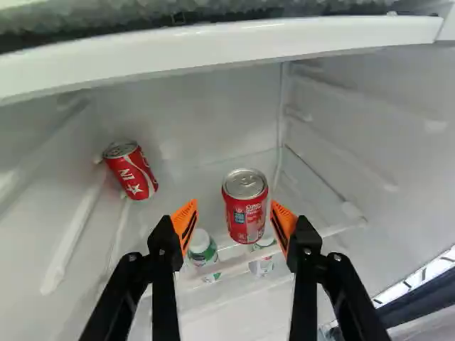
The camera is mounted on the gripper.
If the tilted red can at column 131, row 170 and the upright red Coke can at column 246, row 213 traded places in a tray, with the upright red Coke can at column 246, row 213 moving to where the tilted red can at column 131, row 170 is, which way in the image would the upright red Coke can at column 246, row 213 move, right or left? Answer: Left
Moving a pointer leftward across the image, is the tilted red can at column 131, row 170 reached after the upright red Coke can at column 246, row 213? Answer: Yes
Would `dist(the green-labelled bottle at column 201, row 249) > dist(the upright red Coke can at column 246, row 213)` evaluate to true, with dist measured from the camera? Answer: Yes
